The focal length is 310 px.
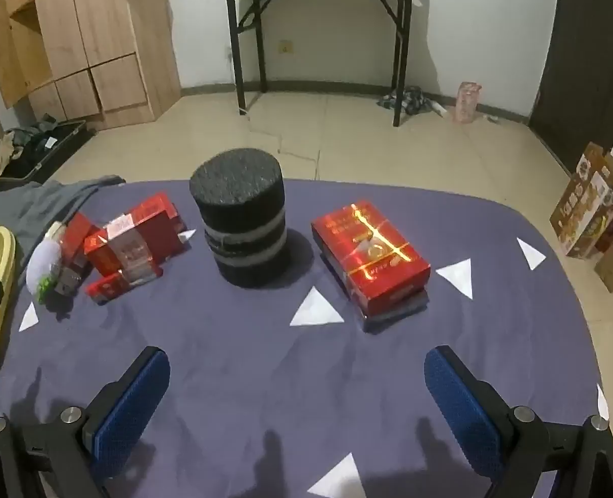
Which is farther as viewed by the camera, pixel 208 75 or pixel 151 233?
pixel 208 75

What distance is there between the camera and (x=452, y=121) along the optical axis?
157.8 centimetres

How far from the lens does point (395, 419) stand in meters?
0.202

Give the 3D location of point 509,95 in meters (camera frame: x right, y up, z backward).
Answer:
(1.346, 1.014, -1.567)

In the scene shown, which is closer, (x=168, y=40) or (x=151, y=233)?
(x=151, y=233)

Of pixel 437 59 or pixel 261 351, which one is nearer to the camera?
pixel 261 351

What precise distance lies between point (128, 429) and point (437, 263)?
0.945ft

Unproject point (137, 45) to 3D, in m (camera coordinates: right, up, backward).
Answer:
(-0.896, 1.107, -1.244)

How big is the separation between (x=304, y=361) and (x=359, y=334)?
0.050 meters

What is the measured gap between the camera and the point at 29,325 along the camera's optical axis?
25.8 centimetres

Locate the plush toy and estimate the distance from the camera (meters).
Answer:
[41,262], 0.249 meters

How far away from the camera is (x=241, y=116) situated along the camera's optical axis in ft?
5.142

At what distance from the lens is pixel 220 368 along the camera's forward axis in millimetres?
236

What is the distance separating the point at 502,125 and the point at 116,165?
89.35 inches

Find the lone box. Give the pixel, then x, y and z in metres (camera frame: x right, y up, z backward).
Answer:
(370,257), at (0.050, -0.006, -0.243)

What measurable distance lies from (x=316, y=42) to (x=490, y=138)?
1147mm

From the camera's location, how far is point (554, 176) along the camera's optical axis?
1306 mm

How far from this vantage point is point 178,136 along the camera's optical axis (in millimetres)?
1460

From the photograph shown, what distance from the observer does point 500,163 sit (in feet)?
4.380

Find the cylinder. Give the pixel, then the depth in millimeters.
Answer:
(245, 231), 240 millimeters
